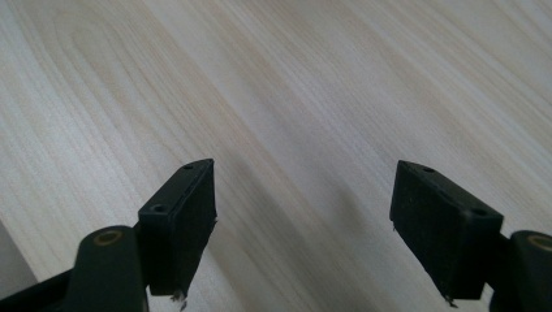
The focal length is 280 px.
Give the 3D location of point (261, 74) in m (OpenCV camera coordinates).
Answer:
(-0.007, -0.039, 0.138)

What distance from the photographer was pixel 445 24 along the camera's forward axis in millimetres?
148

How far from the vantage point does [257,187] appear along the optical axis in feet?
0.41

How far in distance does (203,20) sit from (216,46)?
1.6 centimetres

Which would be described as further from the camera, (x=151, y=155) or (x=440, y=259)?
(x=151, y=155)

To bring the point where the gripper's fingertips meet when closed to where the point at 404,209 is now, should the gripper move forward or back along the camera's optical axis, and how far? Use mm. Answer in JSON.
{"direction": "back", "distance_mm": 23}

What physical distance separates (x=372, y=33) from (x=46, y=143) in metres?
0.17

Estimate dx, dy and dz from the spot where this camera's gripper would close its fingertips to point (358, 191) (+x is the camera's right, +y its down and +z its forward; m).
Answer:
(0.029, 0.010, 0.015)

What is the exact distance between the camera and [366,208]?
12.6 cm

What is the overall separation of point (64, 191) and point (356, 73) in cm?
14.4

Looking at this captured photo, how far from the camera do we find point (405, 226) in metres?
0.09

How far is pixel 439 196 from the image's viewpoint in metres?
0.07

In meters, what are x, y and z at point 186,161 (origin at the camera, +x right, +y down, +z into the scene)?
(-0.040, 0.003, 0.127)

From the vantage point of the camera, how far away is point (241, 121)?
13.2 cm

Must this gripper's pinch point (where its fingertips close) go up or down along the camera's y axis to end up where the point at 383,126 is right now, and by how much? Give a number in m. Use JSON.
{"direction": "up", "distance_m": 0.020}

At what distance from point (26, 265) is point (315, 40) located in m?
0.16

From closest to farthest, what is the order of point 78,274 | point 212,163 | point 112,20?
1. point 78,274
2. point 212,163
3. point 112,20

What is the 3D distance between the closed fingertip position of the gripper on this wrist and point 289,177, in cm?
1.6

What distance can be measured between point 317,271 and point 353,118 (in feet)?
0.23

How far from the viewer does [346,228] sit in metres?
0.12

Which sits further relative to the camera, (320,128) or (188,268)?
(320,128)

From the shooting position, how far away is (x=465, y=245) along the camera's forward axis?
0.07m

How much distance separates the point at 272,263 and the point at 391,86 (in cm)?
10.1

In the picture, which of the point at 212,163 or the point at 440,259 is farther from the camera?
the point at 212,163

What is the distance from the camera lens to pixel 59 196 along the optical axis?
0.399 ft

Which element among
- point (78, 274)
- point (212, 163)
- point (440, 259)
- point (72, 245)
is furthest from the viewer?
point (72, 245)

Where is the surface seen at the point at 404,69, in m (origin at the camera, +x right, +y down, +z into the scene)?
(0.065, -0.043, 0.141)
